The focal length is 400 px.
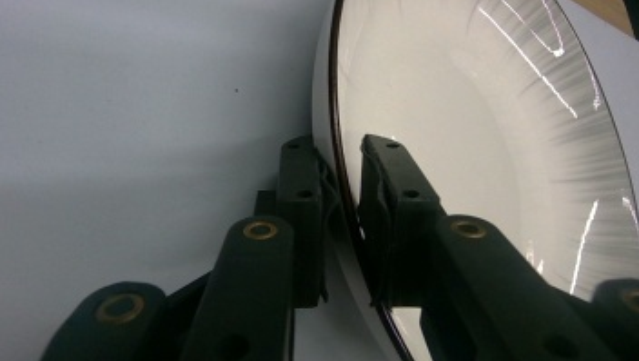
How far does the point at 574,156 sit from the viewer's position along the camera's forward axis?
194 millimetres

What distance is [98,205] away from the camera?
80mm

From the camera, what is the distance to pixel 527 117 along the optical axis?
0.648ft

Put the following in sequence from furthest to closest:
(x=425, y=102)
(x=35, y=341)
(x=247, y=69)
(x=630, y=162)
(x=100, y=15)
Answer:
1. (x=630, y=162)
2. (x=425, y=102)
3. (x=247, y=69)
4. (x=100, y=15)
5. (x=35, y=341)

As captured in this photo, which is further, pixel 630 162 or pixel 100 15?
pixel 630 162

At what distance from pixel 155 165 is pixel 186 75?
0.083ft

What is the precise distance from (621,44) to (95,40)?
44.3cm

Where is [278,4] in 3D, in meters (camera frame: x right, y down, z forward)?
(-0.013, -0.055, 0.123)

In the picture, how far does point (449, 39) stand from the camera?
0.558ft

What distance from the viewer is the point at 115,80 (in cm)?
8.7

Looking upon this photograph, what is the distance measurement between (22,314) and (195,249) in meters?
0.033

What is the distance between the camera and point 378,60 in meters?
0.133

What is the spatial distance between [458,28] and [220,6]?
109 millimetres

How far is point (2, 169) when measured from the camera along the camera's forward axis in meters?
0.071

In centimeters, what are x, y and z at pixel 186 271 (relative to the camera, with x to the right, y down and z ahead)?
(-3.0, 2.0, 8.7)

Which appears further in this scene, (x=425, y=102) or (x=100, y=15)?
(x=425, y=102)

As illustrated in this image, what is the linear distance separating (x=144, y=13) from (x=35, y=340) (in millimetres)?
75

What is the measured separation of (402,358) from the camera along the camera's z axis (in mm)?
79

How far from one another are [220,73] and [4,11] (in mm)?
46

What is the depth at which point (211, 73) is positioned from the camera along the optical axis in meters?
0.103

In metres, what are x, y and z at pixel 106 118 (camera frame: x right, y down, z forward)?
(-0.046, -0.013, 0.084)

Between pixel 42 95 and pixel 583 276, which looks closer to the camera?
pixel 42 95

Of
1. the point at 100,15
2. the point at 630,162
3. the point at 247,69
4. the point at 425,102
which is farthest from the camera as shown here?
the point at 630,162
